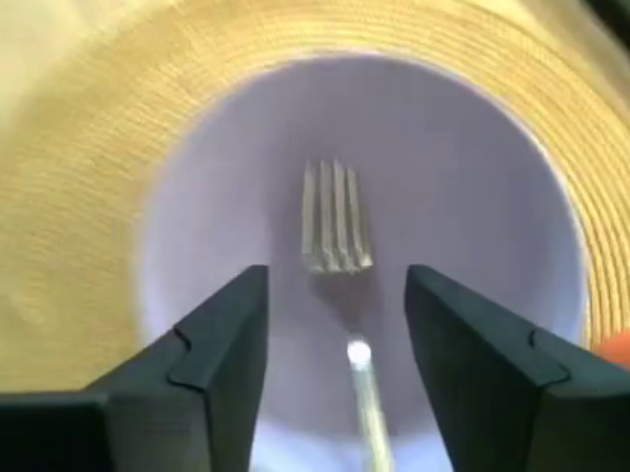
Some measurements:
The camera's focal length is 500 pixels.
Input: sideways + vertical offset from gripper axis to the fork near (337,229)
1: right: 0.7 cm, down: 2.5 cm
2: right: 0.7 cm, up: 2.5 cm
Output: 1
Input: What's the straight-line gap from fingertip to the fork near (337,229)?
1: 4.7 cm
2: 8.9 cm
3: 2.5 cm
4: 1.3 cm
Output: 2
